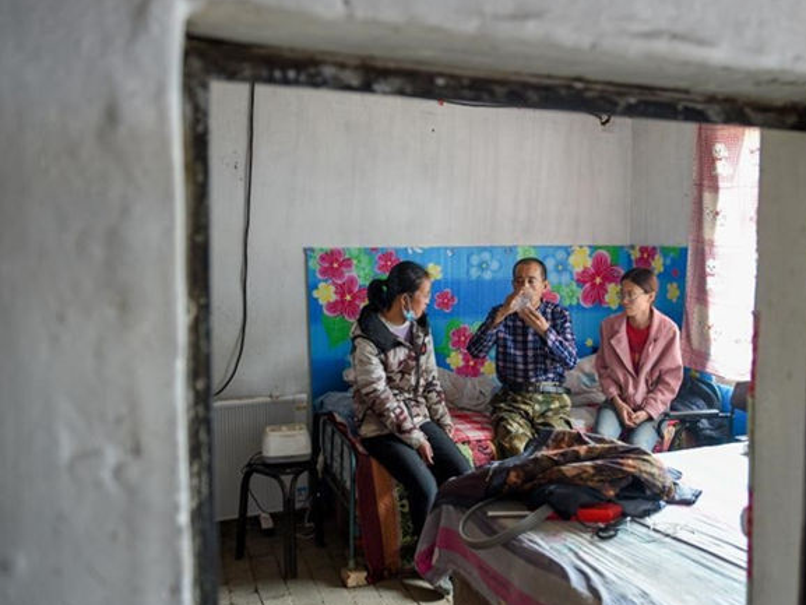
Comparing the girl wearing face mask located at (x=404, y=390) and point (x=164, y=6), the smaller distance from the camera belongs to point (x=164, y=6).
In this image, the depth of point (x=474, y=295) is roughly 605.2 centimeters.
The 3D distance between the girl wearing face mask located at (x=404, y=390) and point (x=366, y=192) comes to 124.1 centimeters.
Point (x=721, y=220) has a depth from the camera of 573.7 centimeters.
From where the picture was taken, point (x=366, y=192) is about 576.2 centimeters away.
